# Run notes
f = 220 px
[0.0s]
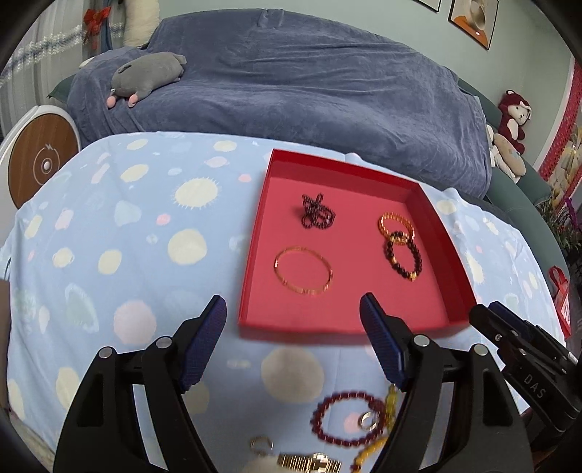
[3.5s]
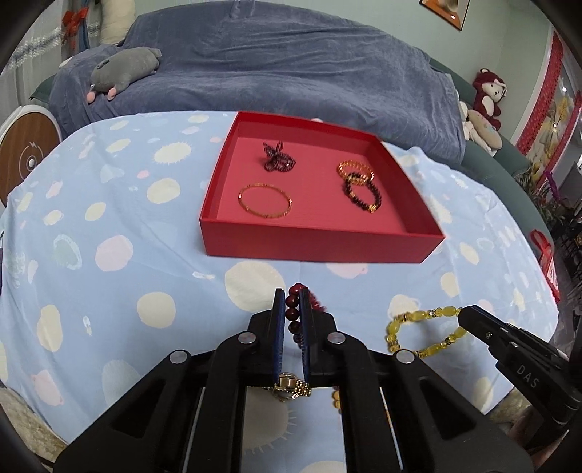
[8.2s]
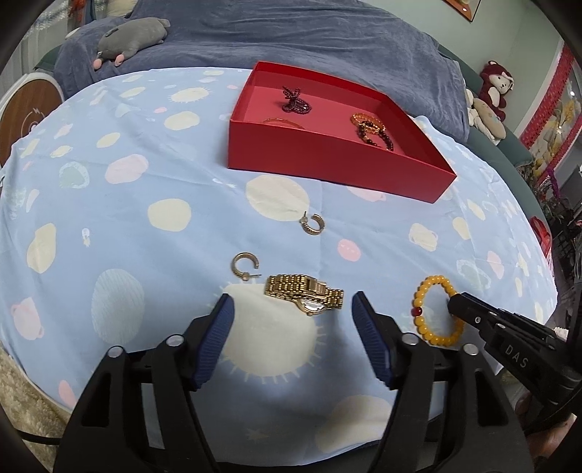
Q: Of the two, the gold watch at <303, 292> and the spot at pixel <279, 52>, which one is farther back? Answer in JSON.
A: {"answer": "spot at pixel <279, 52>"}
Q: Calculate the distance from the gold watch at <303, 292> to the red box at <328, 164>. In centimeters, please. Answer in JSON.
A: {"answer_cm": 11.5}
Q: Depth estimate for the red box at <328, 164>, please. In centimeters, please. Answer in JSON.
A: {"answer_cm": 18.5}
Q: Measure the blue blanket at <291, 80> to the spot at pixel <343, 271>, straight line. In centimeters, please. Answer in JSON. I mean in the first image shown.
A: {"answer_cm": 105.9}
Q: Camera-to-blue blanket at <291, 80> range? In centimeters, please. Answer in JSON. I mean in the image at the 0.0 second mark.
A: {"answer_cm": 91.6}
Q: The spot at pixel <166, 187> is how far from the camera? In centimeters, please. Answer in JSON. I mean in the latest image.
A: {"answer_cm": 15.8}
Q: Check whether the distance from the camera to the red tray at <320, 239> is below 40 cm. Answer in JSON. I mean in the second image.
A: {"answer": true}
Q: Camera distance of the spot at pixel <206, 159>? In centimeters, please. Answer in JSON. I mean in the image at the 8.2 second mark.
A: {"answer_cm": 18.6}
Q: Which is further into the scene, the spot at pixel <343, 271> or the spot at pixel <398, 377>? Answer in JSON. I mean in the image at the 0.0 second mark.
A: {"answer": "spot at pixel <343, 271>"}
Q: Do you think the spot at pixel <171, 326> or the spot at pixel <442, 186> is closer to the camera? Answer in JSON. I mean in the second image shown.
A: {"answer": "spot at pixel <171, 326>"}
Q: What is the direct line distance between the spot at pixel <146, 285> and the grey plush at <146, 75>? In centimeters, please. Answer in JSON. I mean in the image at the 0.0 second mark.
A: {"answer_cm": 100.9}
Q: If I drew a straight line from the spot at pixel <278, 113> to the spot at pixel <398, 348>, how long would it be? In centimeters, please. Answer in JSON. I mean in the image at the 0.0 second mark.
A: {"answer_cm": 82.5}
